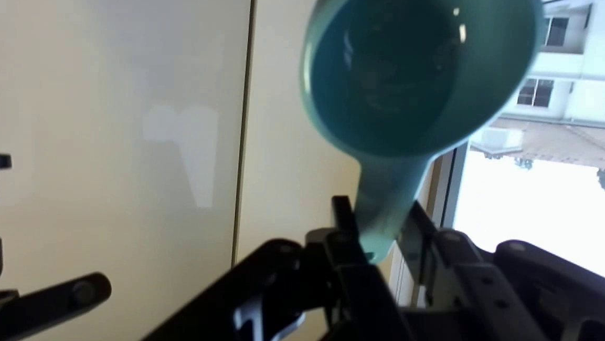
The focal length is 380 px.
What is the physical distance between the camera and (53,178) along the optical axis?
1133 millimetres

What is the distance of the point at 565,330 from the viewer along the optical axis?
0.107 m

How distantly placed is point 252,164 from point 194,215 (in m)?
0.275

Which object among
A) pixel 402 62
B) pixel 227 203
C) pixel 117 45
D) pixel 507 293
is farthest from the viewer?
pixel 227 203

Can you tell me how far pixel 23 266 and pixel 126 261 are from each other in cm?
27.9

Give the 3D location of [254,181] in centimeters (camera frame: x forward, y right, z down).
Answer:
(144.1, -17.9, 4.0)

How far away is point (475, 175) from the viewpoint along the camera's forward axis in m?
1.527

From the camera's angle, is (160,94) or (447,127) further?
(160,94)

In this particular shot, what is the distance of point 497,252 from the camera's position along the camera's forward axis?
120 millimetres

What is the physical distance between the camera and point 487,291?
0.092 metres

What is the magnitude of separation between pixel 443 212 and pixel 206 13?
1094 mm

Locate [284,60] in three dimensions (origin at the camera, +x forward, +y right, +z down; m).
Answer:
(1.425, -0.068, -0.403)

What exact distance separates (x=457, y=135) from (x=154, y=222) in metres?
1.306

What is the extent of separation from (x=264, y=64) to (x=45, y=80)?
0.670 meters

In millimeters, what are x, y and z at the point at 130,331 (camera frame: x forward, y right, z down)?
(1318, -591, 556)

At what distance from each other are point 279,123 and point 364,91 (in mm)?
1341

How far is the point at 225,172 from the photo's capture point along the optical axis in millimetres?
1384

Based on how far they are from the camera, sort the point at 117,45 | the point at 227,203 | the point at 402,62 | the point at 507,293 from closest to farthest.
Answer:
1. the point at 507,293
2. the point at 402,62
3. the point at 117,45
4. the point at 227,203

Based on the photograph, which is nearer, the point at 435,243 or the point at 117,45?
the point at 435,243

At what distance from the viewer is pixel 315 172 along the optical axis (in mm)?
1545

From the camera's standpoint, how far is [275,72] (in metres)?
1.417

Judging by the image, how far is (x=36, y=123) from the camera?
108.9 cm
